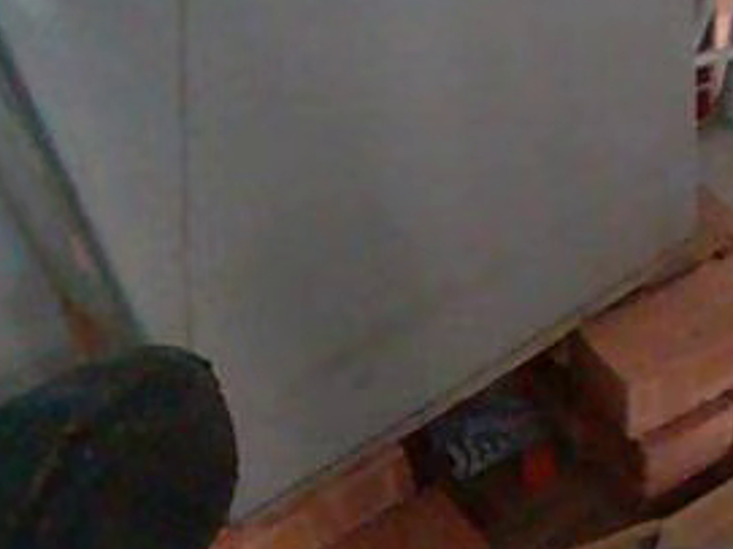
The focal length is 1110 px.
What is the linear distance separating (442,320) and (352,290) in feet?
0.29

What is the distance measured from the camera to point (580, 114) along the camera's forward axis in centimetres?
76.9

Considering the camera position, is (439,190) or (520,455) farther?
(520,455)

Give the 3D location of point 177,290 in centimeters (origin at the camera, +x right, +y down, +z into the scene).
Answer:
(-10.9, 1.1, 66.0)

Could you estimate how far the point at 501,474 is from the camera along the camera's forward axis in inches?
40.01

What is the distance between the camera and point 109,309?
0.65m

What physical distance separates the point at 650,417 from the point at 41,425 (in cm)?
82.6

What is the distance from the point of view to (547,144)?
765mm

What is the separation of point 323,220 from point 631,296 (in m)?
0.33

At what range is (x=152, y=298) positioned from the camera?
65.5cm

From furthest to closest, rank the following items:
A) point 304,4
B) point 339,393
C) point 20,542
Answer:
1. point 339,393
2. point 304,4
3. point 20,542

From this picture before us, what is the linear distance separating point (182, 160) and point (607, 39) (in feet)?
1.01

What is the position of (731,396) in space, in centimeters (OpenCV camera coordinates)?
(30.4, 10.2, 88.5)

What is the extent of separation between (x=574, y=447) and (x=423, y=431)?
0.15 metres

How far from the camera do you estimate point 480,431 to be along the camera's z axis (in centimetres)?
104.1

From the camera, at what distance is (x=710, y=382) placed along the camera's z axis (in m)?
0.86

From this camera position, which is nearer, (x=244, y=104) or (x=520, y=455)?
(x=244, y=104)

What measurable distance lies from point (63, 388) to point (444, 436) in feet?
3.19

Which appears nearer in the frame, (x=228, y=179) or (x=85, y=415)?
(x=85, y=415)

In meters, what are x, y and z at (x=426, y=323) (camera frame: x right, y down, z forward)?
(0.043, 0.035, 0.778)

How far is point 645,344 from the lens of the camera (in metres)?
0.87

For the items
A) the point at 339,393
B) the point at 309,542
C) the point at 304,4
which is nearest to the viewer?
the point at 304,4

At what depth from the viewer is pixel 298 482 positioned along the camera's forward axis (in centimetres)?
78.4
